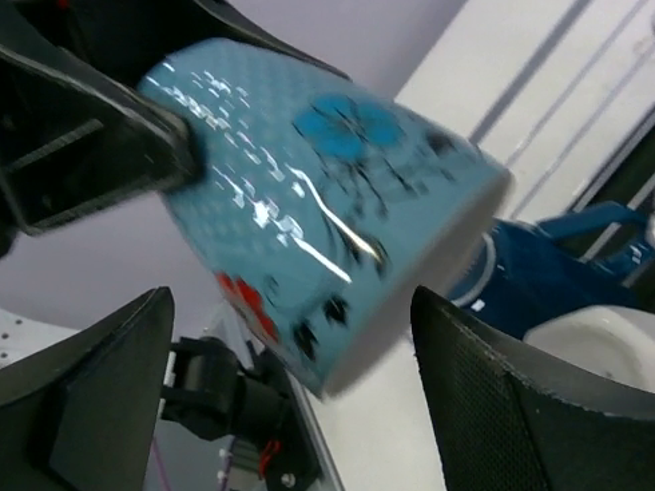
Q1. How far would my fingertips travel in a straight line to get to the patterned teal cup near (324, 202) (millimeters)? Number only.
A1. 41

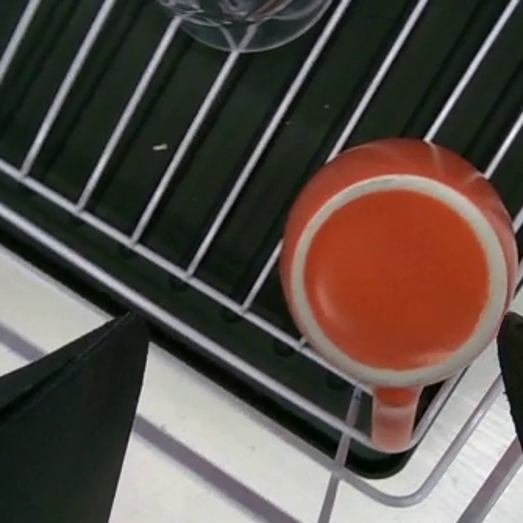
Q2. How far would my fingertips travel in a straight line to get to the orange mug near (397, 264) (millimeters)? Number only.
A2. 28

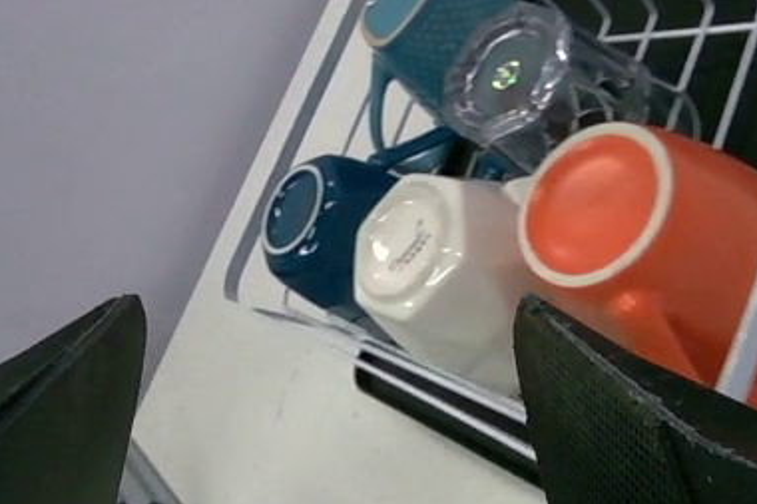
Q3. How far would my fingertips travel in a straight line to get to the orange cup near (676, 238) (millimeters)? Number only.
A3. 123

